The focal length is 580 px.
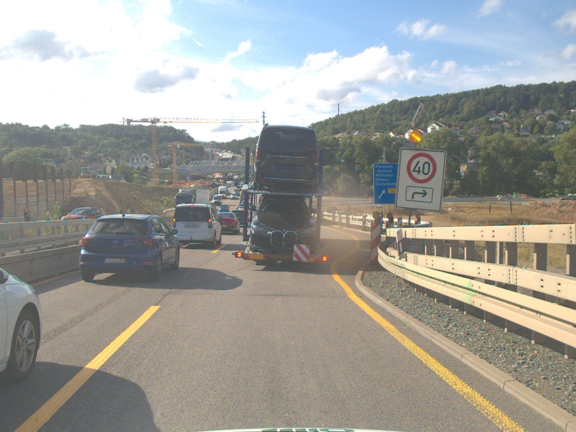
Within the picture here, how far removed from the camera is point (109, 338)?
7.06m

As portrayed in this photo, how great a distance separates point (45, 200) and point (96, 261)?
58526mm

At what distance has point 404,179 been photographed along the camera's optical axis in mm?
16072

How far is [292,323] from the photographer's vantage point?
324 inches

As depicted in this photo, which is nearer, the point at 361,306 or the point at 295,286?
the point at 361,306

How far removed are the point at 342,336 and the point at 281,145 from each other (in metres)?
9.08

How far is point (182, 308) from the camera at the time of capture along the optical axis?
9391 millimetres

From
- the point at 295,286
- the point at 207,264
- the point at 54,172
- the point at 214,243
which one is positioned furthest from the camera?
the point at 54,172

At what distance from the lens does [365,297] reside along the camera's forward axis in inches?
430

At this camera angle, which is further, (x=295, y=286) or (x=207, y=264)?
(x=207, y=264)

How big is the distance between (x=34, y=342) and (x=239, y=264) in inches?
479

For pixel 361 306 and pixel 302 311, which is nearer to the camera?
pixel 302 311

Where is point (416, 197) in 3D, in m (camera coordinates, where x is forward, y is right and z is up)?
(16.00, 3.51, 0.49)

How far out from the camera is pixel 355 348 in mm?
6750

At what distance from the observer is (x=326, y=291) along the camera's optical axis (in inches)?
469

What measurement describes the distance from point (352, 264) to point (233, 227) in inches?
840

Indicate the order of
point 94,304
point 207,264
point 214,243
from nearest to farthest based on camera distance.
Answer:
point 94,304 < point 207,264 < point 214,243

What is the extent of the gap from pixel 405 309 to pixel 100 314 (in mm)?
4786

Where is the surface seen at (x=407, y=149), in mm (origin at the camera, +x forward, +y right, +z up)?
(16053, 3298, 1742)

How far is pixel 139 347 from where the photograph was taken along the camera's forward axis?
22.2 ft

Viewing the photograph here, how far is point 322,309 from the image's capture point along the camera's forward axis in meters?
9.55

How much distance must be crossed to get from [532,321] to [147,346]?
13.7ft

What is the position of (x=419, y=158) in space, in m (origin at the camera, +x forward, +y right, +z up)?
(15.94, 3.61, 1.50)
